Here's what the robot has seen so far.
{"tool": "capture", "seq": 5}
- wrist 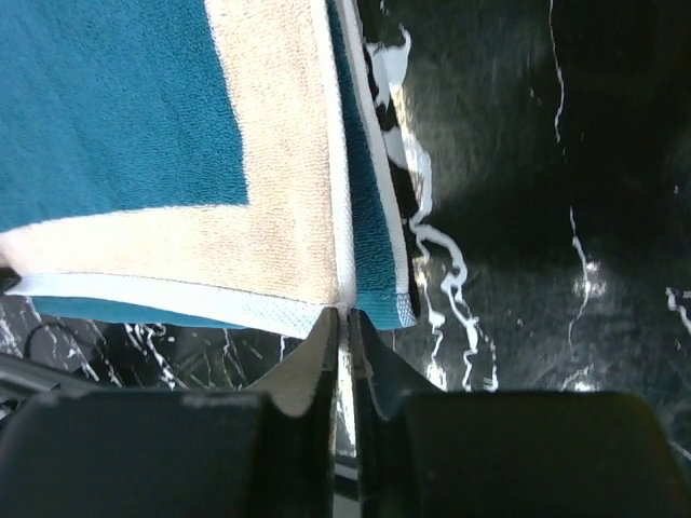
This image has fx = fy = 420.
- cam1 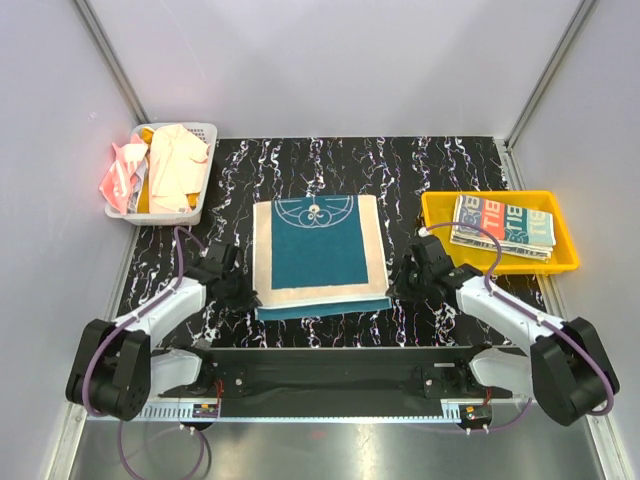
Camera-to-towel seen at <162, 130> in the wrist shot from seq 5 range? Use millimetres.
approximately 189 mm
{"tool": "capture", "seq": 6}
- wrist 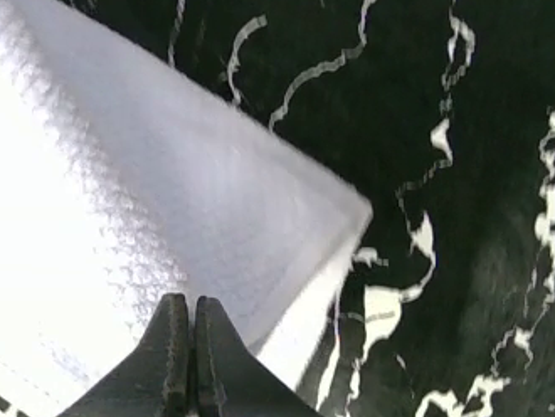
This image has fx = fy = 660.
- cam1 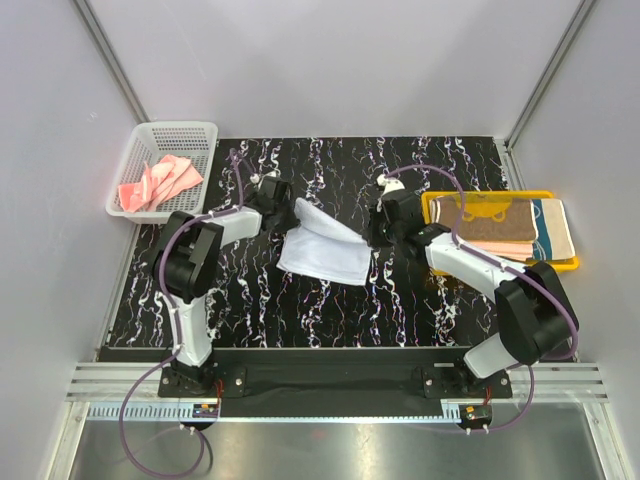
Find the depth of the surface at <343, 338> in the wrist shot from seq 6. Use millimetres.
approximately 236 mm
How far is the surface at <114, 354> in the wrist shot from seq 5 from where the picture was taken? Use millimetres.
approximately 334 mm
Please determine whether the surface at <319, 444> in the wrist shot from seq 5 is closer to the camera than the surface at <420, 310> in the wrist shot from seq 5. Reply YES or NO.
YES
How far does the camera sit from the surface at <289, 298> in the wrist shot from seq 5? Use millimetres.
approximately 184 mm
